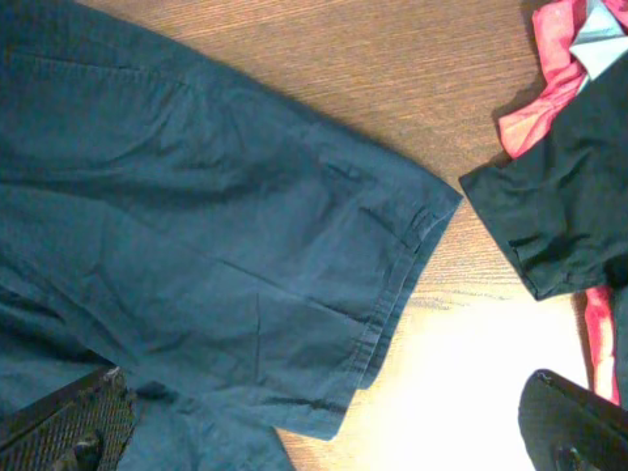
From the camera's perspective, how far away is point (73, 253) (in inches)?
14.62

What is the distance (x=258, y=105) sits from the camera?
0.372 metres

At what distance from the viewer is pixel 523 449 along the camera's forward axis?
0.366 m

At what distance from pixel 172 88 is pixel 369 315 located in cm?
26.5

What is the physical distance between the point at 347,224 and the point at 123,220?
193mm

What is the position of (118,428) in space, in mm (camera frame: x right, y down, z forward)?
(-43, 42, 93)

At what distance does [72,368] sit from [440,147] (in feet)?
1.218

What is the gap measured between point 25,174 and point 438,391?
1.352 feet

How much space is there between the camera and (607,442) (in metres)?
0.067

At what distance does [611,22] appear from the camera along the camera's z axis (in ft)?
1.080

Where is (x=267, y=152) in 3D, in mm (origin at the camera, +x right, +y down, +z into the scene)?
(-40, -73, 373)

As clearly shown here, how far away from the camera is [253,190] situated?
36.9 centimetres

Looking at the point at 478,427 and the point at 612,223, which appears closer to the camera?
the point at 612,223

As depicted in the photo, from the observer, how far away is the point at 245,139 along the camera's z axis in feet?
1.231

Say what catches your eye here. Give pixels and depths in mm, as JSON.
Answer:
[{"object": "red garment", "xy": [559, 79], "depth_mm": 338}]

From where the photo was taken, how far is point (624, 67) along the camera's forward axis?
323 mm

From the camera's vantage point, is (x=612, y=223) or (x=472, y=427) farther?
(x=472, y=427)
